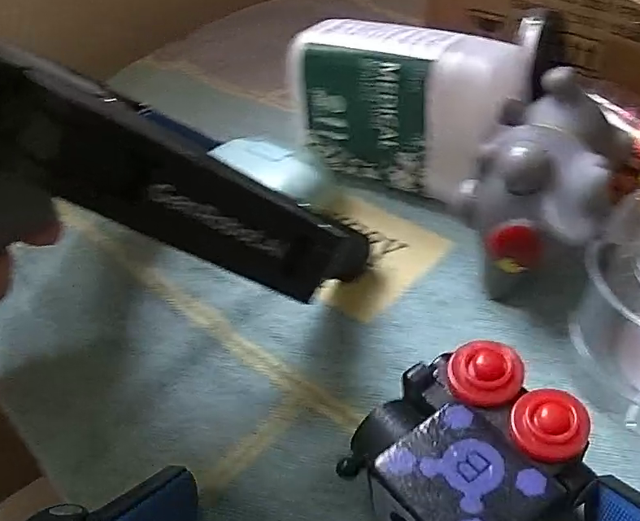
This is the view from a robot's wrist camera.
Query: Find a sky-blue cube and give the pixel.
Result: Not found.
